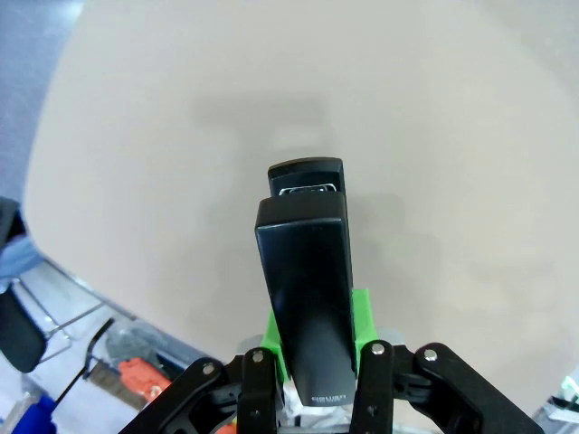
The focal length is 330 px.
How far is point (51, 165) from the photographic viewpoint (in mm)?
207

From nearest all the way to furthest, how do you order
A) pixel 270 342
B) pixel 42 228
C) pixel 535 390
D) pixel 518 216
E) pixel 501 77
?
pixel 270 342 → pixel 501 77 → pixel 518 216 → pixel 42 228 → pixel 535 390

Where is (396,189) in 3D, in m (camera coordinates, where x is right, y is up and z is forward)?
(0.068, 0.021, 0.203)

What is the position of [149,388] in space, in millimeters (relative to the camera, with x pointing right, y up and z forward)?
(-634, -751, 1256)

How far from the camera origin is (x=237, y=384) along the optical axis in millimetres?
98

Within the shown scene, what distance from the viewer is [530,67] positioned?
0.552 ft

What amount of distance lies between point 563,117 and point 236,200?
25.2cm

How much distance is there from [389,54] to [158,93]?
0.483ft

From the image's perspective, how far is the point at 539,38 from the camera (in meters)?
0.160

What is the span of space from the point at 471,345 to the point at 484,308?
3.9cm

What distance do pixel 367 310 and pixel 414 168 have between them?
110mm

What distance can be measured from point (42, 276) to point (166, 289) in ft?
5.532

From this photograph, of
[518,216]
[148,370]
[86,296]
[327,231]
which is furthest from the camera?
[86,296]

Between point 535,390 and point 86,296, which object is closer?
point 535,390

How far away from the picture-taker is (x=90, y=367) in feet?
4.358

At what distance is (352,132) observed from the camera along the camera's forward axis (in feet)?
0.633

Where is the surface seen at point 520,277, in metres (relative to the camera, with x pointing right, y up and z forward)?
(0.188, -0.045, 0.219)

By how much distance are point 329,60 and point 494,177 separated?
0.448ft

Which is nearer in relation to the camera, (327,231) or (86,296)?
(327,231)

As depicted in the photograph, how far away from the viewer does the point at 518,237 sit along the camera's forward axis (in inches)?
8.22

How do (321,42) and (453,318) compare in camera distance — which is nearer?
(321,42)

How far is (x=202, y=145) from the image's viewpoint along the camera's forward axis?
7.85 inches

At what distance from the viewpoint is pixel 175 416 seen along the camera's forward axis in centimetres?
8.0
